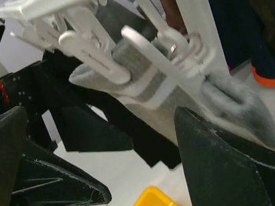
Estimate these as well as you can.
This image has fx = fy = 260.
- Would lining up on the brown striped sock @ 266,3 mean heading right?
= Yes.
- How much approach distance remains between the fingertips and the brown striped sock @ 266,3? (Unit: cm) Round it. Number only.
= 27
